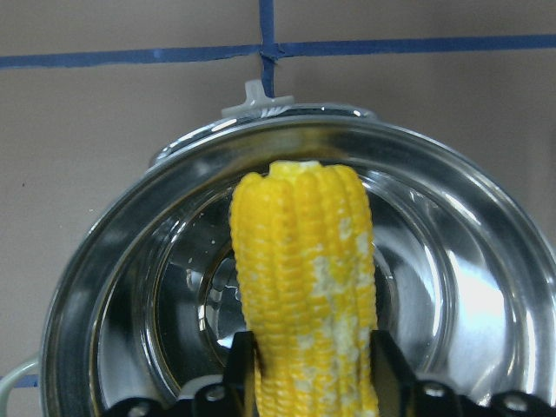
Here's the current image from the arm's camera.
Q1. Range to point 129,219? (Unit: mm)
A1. 172

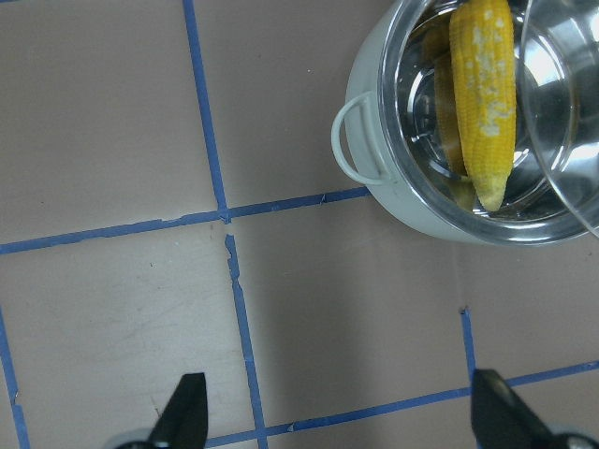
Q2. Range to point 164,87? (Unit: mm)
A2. 430

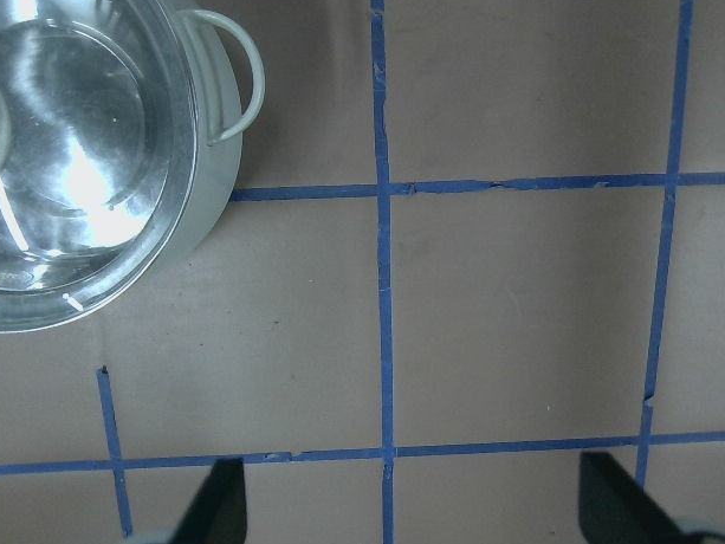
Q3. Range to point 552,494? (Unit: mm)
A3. 514

